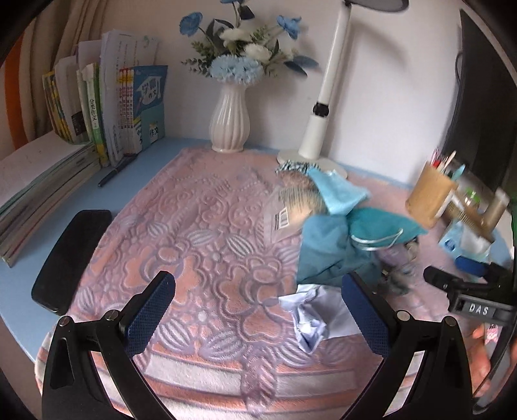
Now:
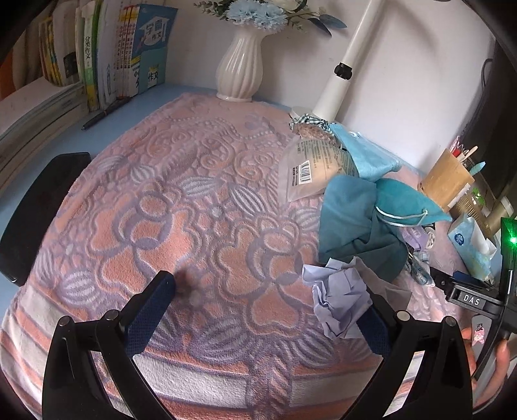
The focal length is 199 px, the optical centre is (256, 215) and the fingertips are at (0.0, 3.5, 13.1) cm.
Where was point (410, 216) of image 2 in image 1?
[384, 238]
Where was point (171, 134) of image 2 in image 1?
[176, 194]
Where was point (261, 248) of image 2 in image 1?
[251, 281]
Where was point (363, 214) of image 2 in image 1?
[336, 245]
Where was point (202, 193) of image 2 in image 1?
[204, 242]
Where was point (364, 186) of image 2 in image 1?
[335, 221]
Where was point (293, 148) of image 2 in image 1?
[275, 196]
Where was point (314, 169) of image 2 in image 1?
[290, 214]
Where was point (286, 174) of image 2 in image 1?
[269, 220]
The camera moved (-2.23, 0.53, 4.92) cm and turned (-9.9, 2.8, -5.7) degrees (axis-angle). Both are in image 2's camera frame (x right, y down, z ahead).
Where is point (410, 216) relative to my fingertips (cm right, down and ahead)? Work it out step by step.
In image 1: (384, 238)
Lens distortion: too large to triangulate
Depth ≈ 17.0 cm
Right of the camera ≈ 16.8 cm
Down from the camera ≈ 0.2 cm
From the fingertips = (right, down, depth) - fingertips = (16.8, 0.2, 17.0) - (0.0, 3.5, 13.1) = (16.8, -3.3, 3.9) cm
Between the fingers? no
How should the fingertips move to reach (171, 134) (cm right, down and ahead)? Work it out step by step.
In image 1: (176, 194)
Lens distortion: too large to triangulate
Depth ≈ 19.5 cm
Right of the camera ≈ -9.5 cm
Down from the camera ≈ -9.0 cm
From the fingertips = (right, down, depth) - fingertips = (-9.5, -9.0, 19.5) - (0.0, 3.5, 13.1) = (-9.5, -12.5, 6.4) cm
Between the fingers? no
